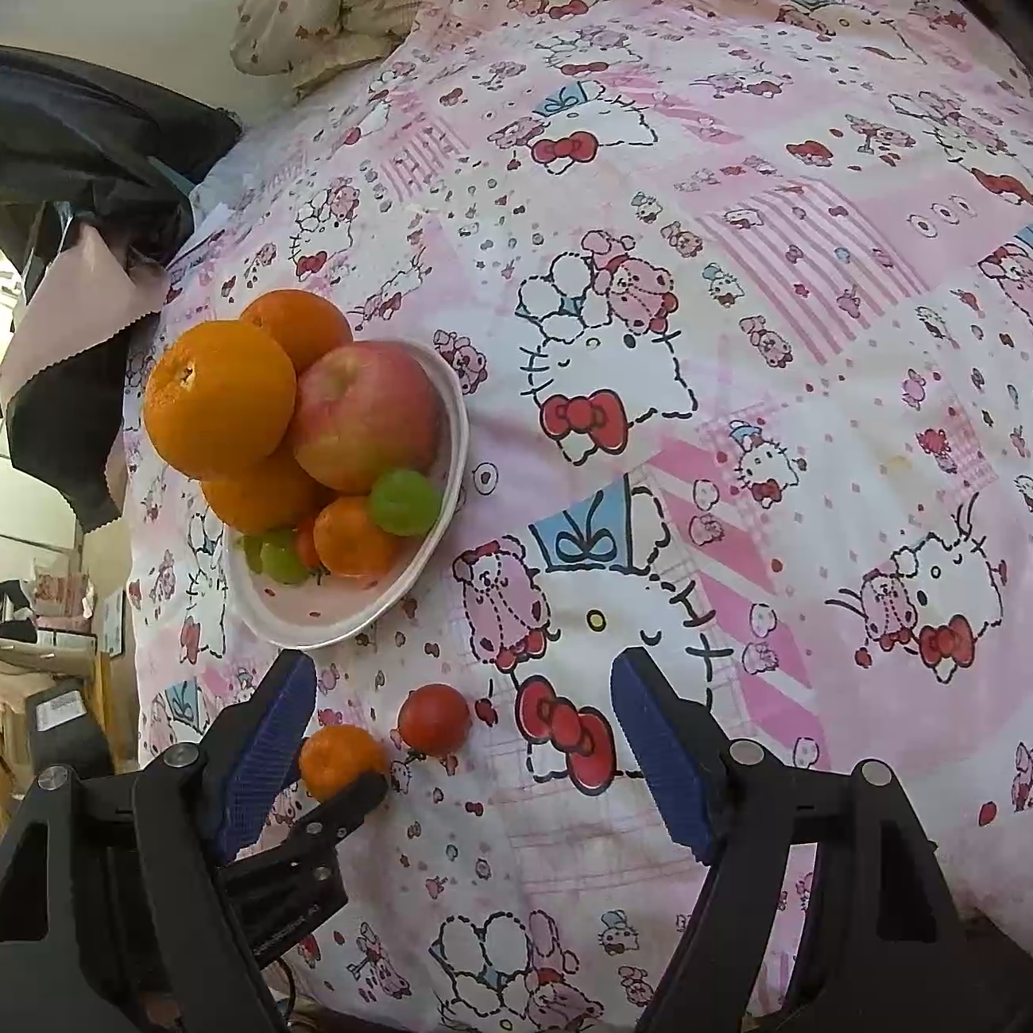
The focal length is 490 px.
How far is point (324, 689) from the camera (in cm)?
26.6
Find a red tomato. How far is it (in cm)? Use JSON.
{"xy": [435, 712], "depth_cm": 20.6}
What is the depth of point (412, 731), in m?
0.205
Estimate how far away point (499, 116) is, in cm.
31.1
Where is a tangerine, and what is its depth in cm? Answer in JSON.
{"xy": [219, 400], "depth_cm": 18.8}
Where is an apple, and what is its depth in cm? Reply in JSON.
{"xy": [365, 417], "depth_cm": 22.1}
